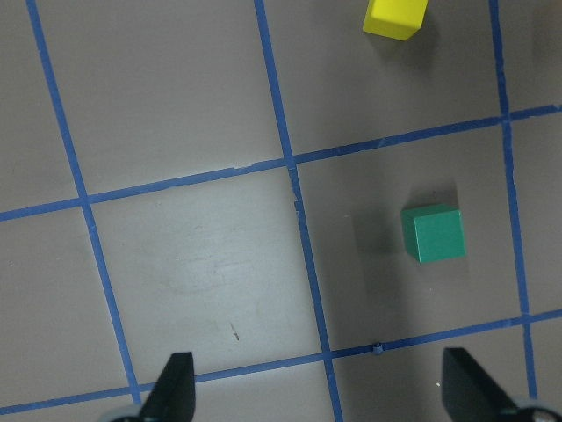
Estimate depth: the point at (166, 287). A rough figure will do.
approx. 0.48 m

Check whether the distance from the camera to the point at (522, 153) is below 1 m. Reply YES or NO.
YES

Estimate the distance between the camera and the point at (107, 144). A rough figure will do.
approx. 0.45 m

what is distance of the point at (68, 311) to the camera
A rough figure will do.
approx. 0.48 m

What is the distance between the camera and the point at (514, 87)? A rough figure will do.
approx. 0.44 m

